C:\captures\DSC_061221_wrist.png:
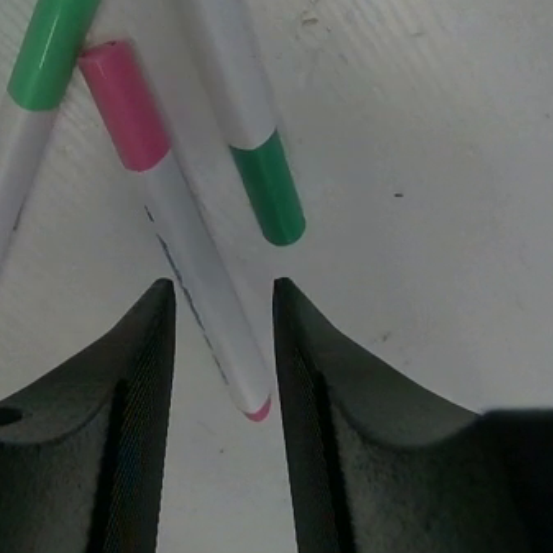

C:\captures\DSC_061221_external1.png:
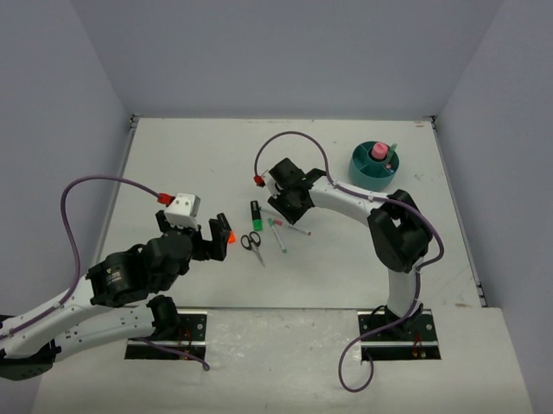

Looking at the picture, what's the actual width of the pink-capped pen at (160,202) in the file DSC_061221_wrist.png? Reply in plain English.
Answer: Measured across, the pink-capped pen at (160,202) in the file DSC_061221_wrist.png comes to 0.013 m.
